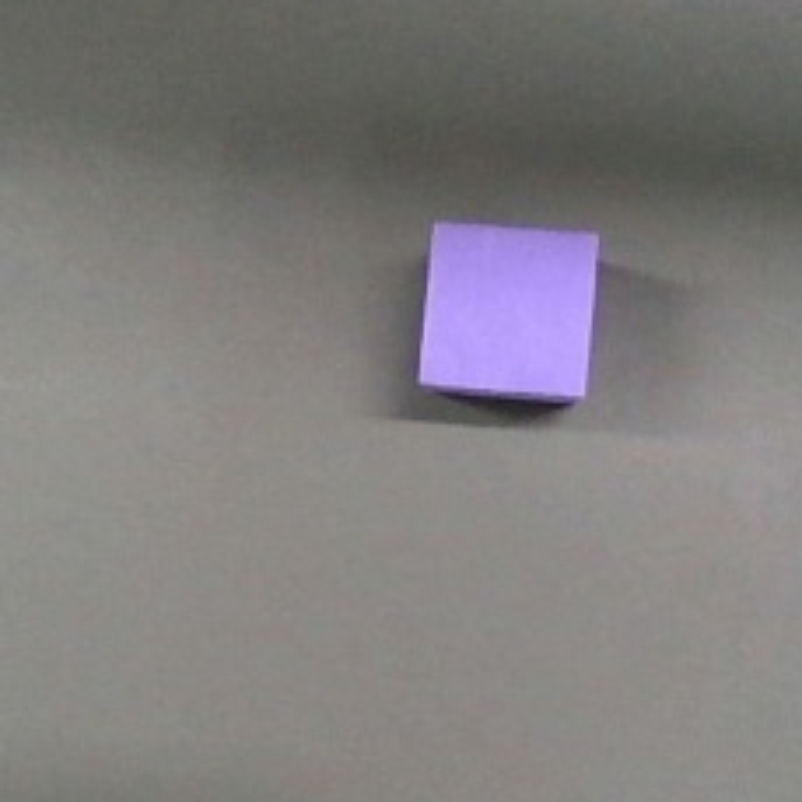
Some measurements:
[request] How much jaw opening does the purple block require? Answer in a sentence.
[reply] From the image, the width of the purple block is estimated at 5.9 cm.
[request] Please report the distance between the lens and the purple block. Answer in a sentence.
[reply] Measured from the camera, the purple block is 48.7 cm away.
